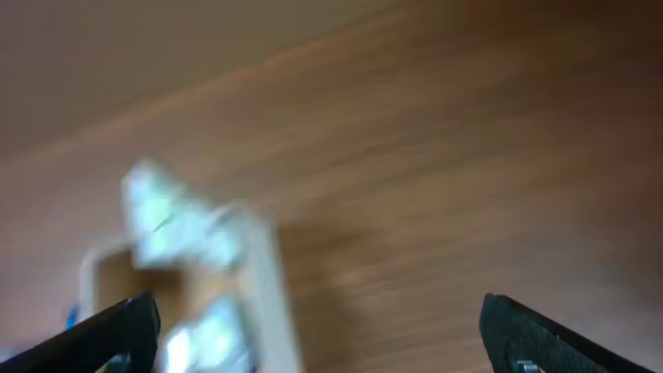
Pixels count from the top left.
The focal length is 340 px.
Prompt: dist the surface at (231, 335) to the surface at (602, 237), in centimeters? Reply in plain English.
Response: The surface at (602, 237) lies at a distance from the surface at (231, 335) of about 40.4 centimeters.

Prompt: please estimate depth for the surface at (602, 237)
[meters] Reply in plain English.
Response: Relative to the camera, the surface at (602, 237) sits at a depth of 0.367 meters.

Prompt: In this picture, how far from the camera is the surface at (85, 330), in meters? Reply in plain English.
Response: From the viewpoint of this photo, the surface at (85, 330) is 0.067 meters away.

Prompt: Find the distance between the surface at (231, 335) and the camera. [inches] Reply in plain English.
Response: Measured from the camera, the surface at (231, 335) is 12.1 inches away.

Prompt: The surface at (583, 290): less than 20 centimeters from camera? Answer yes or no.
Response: No.

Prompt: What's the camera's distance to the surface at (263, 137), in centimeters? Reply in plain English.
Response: The z-distance from the camera to the surface at (263, 137) is 49.9 centimeters.

